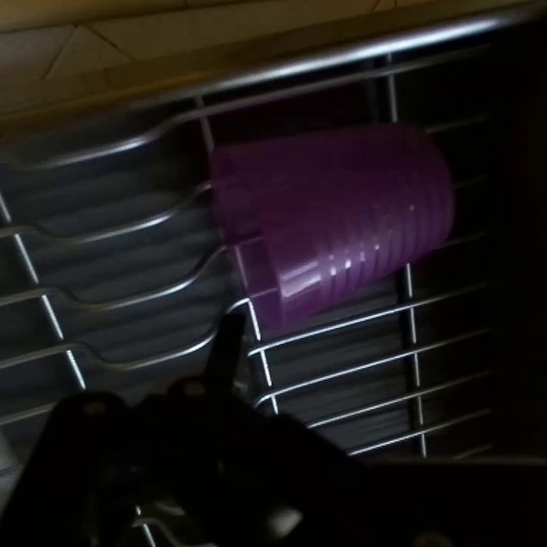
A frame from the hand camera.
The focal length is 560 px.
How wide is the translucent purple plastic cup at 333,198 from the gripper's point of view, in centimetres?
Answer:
6.3 centimetres
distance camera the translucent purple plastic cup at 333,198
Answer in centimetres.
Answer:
20.0 centimetres
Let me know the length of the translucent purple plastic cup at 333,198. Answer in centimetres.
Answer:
10.5 centimetres
